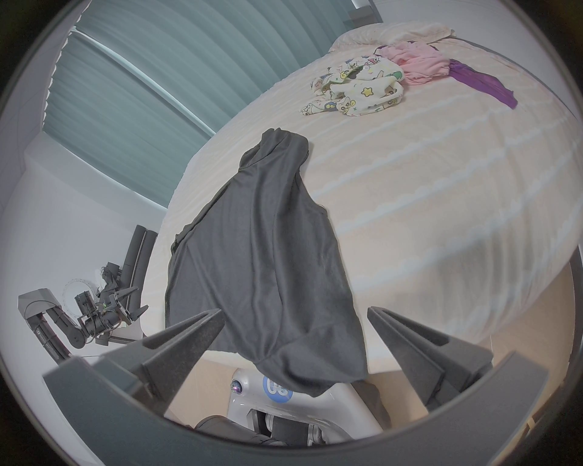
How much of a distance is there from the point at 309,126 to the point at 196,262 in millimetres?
457

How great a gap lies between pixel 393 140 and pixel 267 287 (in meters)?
0.309

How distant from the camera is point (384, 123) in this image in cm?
22.7

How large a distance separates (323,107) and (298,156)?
174mm

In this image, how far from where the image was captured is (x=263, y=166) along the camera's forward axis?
360mm

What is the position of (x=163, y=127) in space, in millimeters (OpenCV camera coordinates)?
(-1342, -1114, 1168)

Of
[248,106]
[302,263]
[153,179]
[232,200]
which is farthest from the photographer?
[153,179]

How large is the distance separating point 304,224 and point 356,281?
10.9 cm

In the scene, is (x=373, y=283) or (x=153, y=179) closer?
(x=373, y=283)

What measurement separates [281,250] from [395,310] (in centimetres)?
16.0

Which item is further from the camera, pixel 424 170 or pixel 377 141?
pixel 377 141

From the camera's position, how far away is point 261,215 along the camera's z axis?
0.298 m

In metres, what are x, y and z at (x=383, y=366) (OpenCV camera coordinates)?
(0.100, 0.144, 0.121)

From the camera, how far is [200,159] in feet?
3.139

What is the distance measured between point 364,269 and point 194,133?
1952mm

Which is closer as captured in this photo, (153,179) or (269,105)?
(269,105)

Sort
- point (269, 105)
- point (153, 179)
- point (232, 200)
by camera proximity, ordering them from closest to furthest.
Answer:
point (232, 200) < point (269, 105) < point (153, 179)

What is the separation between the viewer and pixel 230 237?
0.332 metres

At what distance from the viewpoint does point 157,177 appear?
1.662m

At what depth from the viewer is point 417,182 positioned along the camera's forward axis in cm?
16.6

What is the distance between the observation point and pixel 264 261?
0.810 feet

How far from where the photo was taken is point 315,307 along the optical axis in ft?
0.578

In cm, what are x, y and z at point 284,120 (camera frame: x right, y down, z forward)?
(-1.9, -36.1, 44.0)
